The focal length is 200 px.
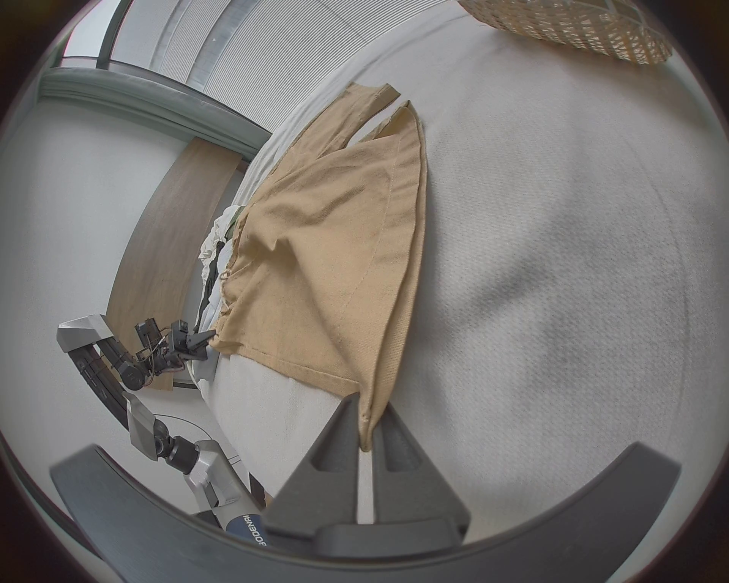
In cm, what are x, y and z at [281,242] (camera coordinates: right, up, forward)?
(-7.6, 4.7, 17.2)

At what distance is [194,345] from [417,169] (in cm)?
48.6

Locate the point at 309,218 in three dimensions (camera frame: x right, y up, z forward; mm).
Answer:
(-46, 63, 158)

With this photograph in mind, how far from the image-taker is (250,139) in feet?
3.214

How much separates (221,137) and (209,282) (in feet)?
3.827

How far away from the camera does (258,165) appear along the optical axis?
728mm

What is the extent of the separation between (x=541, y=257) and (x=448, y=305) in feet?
0.148

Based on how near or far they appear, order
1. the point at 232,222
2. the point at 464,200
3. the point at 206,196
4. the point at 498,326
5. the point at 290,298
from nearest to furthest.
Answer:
the point at 498,326 < the point at 464,200 < the point at 290,298 < the point at 232,222 < the point at 206,196

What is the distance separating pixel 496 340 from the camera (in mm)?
68

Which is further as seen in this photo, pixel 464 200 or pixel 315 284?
pixel 315 284

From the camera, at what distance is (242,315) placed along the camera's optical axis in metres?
0.247

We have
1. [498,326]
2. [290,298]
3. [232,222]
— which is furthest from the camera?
[232,222]

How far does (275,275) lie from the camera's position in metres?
0.209

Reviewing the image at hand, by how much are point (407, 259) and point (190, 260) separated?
117.0 cm

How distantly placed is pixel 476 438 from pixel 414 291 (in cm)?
7.0

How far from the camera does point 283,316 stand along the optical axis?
182 millimetres

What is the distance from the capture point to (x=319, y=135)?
0.825 ft

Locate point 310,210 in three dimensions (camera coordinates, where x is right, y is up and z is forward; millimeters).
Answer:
(-46, 70, 158)

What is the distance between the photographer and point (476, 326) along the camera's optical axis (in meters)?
0.075

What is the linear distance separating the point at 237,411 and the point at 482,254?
36.9 cm

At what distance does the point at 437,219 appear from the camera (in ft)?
0.326

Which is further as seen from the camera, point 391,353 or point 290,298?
point 290,298

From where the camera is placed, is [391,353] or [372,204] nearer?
[391,353]
